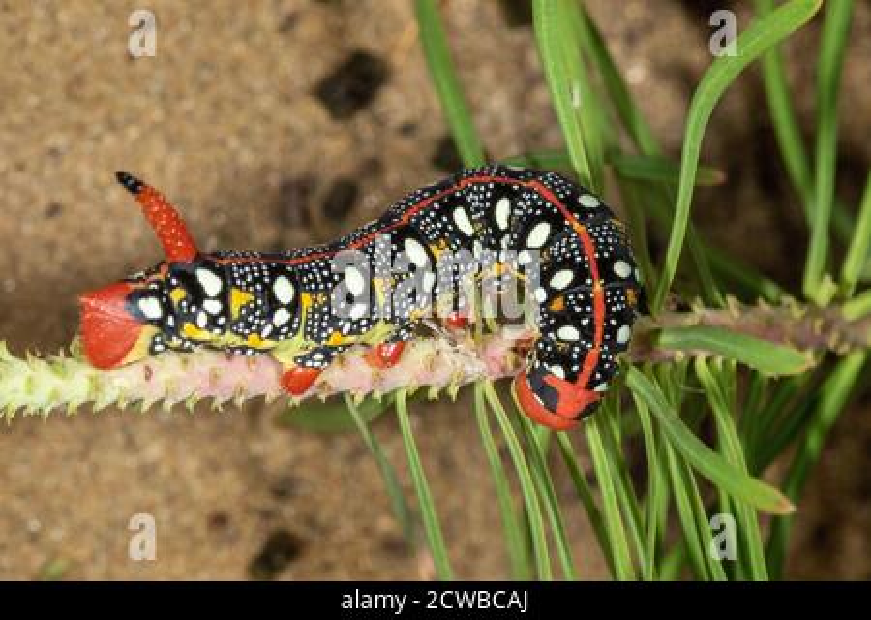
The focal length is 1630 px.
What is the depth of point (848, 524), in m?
0.245
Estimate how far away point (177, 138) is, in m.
0.204
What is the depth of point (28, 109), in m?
0.189
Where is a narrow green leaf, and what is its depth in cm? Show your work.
Pixel: (813, 448)
Opposite edges: (771, 570), (852, 353)
Size in pixels = √((852 − 771)² + (570 − 353)²) = 232 px
Actual size ≈ 2.6 cm
Depth = focal length × actual size / size in pixels = 1630 × 2.6 / 232 = 18.3 cm
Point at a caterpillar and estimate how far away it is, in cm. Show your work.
Pixel: (362, 293)
Opposite edges: (80, 301), (637, 278)
Size in pixels = √((637 − 80)² + (301 − 278)²) = 557 px
Actual size ≈ 5.5 cm
Depth = focal length × actual size / size in pixels = 1630 × 5.5 / 557 = 16.1 cm
